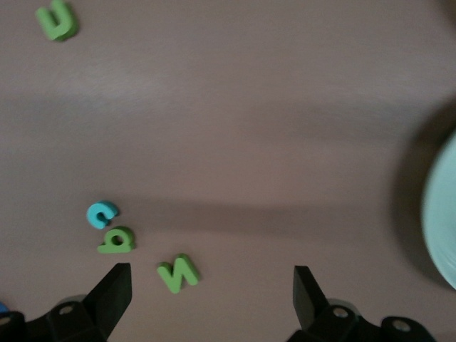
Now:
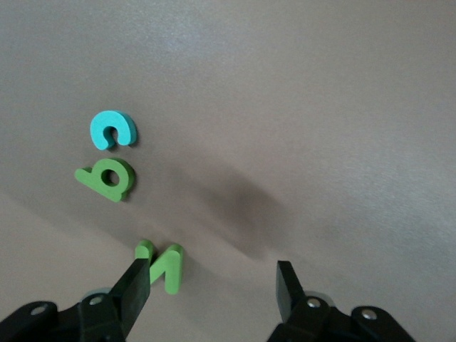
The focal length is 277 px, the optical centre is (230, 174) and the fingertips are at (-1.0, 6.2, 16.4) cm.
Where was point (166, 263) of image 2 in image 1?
[179, 268]
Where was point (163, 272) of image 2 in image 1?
[181, 275]
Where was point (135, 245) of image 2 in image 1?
[156, 269]
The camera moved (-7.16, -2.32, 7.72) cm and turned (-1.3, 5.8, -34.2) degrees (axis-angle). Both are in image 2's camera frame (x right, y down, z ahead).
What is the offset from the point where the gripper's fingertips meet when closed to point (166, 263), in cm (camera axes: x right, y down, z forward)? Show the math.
Match in image 1: (179, 268)
Lens distortion: small
With the camera's turn undone = (179, 268) rotated by (1.3, -5.8, 34.2) degrees = (107, 210)
Disparity in x = 107 − 166 = -59 px
Pixels from centre = 107 − 230 = -123 px
Depth = (focal length × move right − pixels from centre × move ahead) ÷ disparity = (277 × (-7.16) − (-123) × 7.72) ÷ (-59) = (-1983.32 − (-949.56)) ÷ (-59) = -1033.76 ÷ (-59) = 17.5 cm
Right of the camera = (x − centre x) × depth ÷ focal length = (166 − 230) × 17.5 ÷ 277 = -4.0 cm
Down from the camera = (y − centre y) × depth ÷ focal length = (263 − 174) × 17.5 ÷ 277 = 5.6 cm
Offset = (right, down, depth) − fingertips = (-4.0, 5.6, 17.5) − (-1.0, 6.2, 16.4) = (-3.0, -0.6, 1.1) cm
Between the fingers? maybe
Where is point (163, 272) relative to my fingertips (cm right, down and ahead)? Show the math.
Match in image 1: (181, 275)
Lens distortion: small
With the camera's turn undone = (181, 275) rotated by (1.3, -5.8, 34.2) degrees = (105, 217)
Disparity in x = 105 − 163 = -58 px
Pixels from centre = 105 − 230 = -125 px
Depth = (focal length × move right − pixels from centre × move ahead) ÷ disparity = (277 × (-7.16) − (-125) × 7.72) ÷ (-58) = (-1983.32 − (-965)) ÷ (-58) = -1018.32 ÷ (-58) = 17.6 cm
Right of the camera = (x − centre x) × depth ÷ focal length = (163 − 230) × 17.6 ÷ 277 = -4.3 cm
Down from the camera = (y − centre y) × depth ÷ focal length = (272 − 174) × 17.6 ÷ 277 = 6.2 cm
Offset = (right, down, depth) − fingertips = (-4.3, 6.2, 17.6) − (-1.0, 6.2, 16.4) = (-3.3, 0.0, 1.2) cm
Between the fingers? maybe
